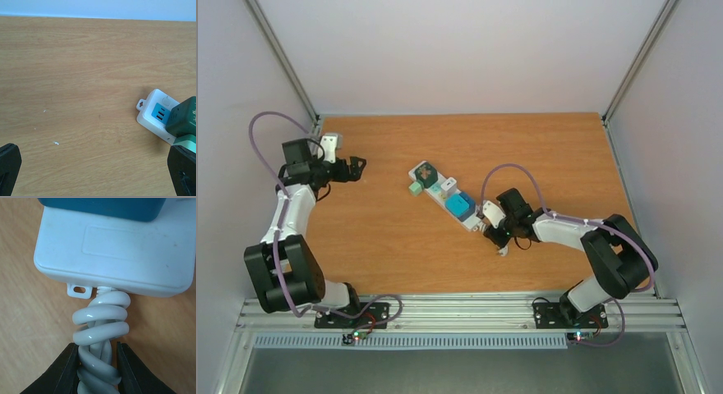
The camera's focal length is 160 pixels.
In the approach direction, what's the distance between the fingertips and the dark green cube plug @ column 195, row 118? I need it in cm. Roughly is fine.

13 cm

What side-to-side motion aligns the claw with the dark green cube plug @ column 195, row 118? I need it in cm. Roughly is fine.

15 cm right

